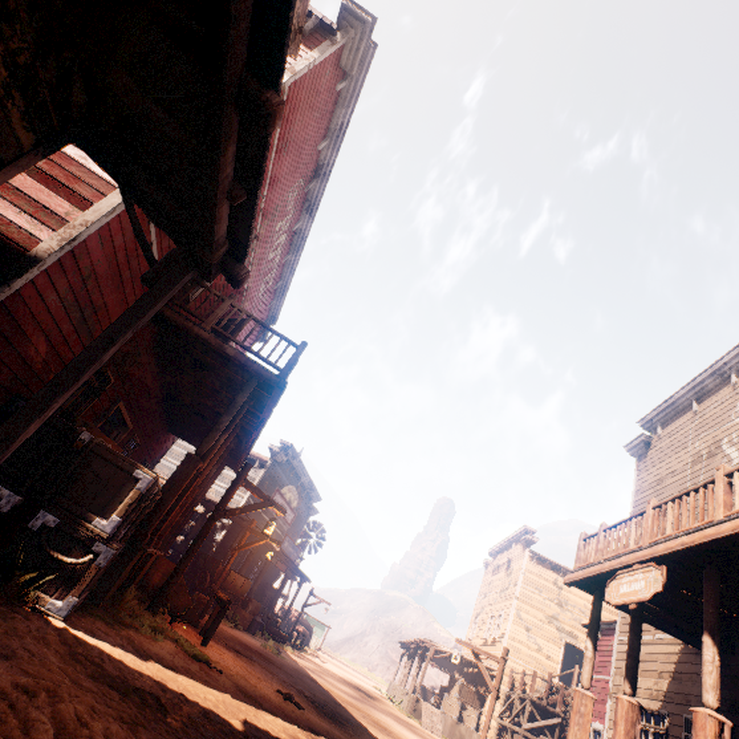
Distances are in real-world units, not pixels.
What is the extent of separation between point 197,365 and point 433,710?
23.5m

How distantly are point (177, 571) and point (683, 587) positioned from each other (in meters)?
9.60

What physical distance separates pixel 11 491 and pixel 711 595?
9.88 meters

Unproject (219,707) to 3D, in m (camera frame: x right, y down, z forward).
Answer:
(-1.81, 4.05, 5.16)

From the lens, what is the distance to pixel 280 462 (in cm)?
2553

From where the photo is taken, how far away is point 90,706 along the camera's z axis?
3.30 meters

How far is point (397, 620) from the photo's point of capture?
238 feet

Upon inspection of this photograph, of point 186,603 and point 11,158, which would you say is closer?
point 11,158

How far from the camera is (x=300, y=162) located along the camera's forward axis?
12.1m

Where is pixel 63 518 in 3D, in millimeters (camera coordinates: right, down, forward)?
(-3691, 1774, 5119)

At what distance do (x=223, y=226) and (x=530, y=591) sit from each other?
2976 cm

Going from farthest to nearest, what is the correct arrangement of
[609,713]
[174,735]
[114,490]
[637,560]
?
1. [609,713]
2. [637,560]
3. [114,490]
4. [174,735]

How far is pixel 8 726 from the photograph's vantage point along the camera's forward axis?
2439 millimetres

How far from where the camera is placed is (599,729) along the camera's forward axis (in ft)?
56.1

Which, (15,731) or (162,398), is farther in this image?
(162,398)

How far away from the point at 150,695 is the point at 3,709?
203cm

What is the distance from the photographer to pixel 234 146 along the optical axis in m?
3.18

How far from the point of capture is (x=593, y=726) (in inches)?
688

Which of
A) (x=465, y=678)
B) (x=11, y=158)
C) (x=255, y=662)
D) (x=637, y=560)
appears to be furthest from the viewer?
(x=465, y=678)

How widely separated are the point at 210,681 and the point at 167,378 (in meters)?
7.82

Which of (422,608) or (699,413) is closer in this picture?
(699,413)

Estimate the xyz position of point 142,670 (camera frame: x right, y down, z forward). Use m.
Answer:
(-2.59, 3.42, 4.89)

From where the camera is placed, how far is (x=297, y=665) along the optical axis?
52.2ft
